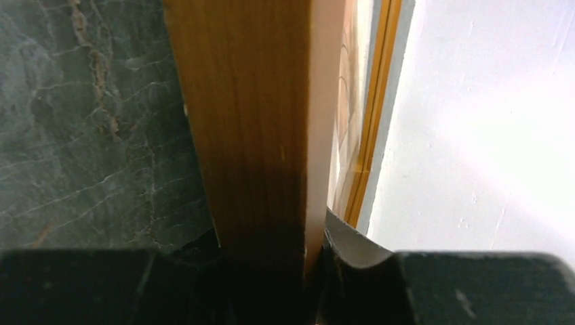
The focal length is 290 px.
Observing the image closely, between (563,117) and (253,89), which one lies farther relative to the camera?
(563,117)

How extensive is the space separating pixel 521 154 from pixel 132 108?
2.075 feet

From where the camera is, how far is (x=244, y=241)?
2.74 inches

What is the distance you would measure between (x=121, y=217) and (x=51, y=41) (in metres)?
0.068

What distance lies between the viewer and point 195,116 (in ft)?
0.179

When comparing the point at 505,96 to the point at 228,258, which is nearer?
the point at 228,258

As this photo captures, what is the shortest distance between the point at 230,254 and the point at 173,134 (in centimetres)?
8.2

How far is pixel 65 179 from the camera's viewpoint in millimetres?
99

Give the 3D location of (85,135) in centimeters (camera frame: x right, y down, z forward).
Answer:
(-7.0, -1.0, 10.2)

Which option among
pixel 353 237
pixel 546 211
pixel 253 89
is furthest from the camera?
pixel 546 211

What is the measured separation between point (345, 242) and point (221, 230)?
0.115ft

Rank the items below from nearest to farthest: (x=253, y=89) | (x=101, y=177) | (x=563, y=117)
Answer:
1. (x=253, y=89)
2. (x=101, y=177)
3. (x=563, y=117)

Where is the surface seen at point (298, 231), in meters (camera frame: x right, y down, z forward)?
(0.003, 0.016, 0.067)

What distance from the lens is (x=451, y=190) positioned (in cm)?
58.9

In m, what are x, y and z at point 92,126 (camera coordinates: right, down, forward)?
(-0.069, -0.013, 0.103)

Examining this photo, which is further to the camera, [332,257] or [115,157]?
[115,157]

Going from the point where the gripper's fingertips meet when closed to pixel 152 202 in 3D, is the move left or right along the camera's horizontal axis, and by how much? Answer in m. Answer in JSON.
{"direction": "left", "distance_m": 0.059}

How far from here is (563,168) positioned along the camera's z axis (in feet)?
1.629

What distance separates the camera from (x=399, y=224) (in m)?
0.651

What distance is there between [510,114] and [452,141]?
0.337ft

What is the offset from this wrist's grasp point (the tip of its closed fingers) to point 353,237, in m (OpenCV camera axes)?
(0.021, 0.005, -0.064)

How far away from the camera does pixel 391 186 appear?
0.645m

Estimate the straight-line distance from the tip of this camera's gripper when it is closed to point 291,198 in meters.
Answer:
0.088

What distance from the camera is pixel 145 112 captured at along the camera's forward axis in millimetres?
120

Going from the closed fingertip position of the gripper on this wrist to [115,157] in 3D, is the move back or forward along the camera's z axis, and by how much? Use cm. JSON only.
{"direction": "back", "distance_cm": 3.7}

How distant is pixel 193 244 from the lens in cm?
8.0
